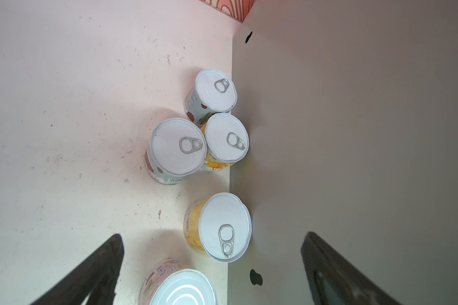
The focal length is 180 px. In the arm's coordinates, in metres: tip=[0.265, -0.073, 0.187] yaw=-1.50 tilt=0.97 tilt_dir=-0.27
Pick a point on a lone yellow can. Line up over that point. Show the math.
Lone yellow can: pixel (225, 227)
Going straight down, the gripper lands at: (151, 236)
Gap right in the picture ≈ 0.078 m
Gap up in the picture ≈ 0.010 m
Picture right, in the arm's axes = (cos(yaw), sin(yaw)) = (cos(-1.50), sin(-1.50)) = (0.071, -0.997)
Picture up, in the arm's axes = (-sin(yaw), cos(yaw)) = (0.997, 0.071)
Move = gap right · picture right + gap up · picture up = 0.078 · (0.071, -0.997) + 0.010 · (0.997, 0.071) = (0.016, -0.077) m
Target = tip + move = (0.265, -0.073) + (0.016, -0.077) = (0.281, -0.150) m
Length of the move = √(0.016² + (-0.077)²) = 0.079 m
Lined up before moving (within 0.02 m)? 0.079 ≥ 0.02, so no
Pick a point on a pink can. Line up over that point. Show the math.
Pink can: pixel (180, 288)
Going straight down, the gripper lands at: (151, 236)
Gap right in the picture ≈ 0.024 m
Gap up in the picture ≈ -0.044 m
Picture right, in the arm's axes = (cos(yaw), sin(yaw)) = (cos(-1.50), sin(-1.50)) = (0.071, -0.997)
Picture up, in the arm's axes = (-sin(yaw), cos(yaw)) = (0.997, 0.071)
Move = gap right · picture right + gap up · picture up = 0.024 · (0.071, -0.997) + (-0.044) · (0.997, 0.071) = (-0.042, -0.027) m
Target = tip + move = (0.265, -0.073) + (-0.042, -0.027) = (0.223, -0.100) m
Length of the move = √((-0.042)² + (-0.027)²) = 0.050 m
Lined up before moving (within 0.02 m)? 0.050 ≥ 0.02, so no
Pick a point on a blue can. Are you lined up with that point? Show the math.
Blue can: pixel (214, 91)
Going straight down, the gripper lands at: (151, 236)
Gap right in the picture ≈ 0.063 m
Gap up in the picture ≈ 0.197 m
Picture right, in the arm's axes = (cos(yaw), sin(yaw)) = (cos(-1.50), sin(-1.50)) = (0.071, -0.997)
Picture up, in the arm's axes = (-sin(yaw), cos(yaw)) = (0.997, 0.071)
Move = gap right · picture right + gap up · picture up = 0.063 · (0.071, -0.997) + 0.197 · (0.997, 0.071) = (0.201, -0.049) m
Target = tip + move = (0.265, -0.073) + (0.201, -0.049) = (0.466, -0.122) m
Length of the move = √(0.201² + (-0.049)²) = 0.207 m
Lined up (within 0.02 m)? 0.207 ≥ 0.02, so no
